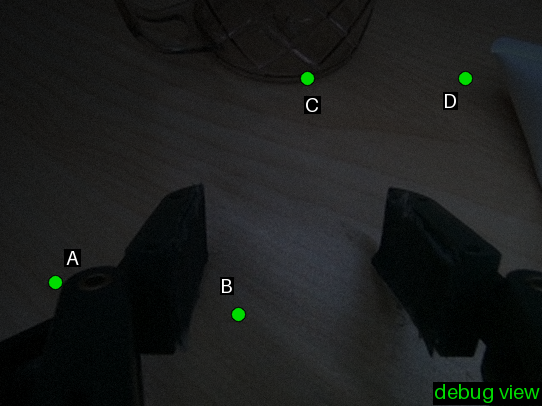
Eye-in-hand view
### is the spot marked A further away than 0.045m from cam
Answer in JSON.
{"value": true}

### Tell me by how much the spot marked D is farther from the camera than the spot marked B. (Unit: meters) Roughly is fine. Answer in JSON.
{"value_m": 0.05}

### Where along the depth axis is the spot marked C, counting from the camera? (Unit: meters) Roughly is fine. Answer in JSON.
{"value_m": 0.14}

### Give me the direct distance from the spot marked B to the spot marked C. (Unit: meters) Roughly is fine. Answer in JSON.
{"value_m": 0.09}

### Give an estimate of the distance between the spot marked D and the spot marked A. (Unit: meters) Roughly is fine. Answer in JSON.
{"value_m": 0.16}

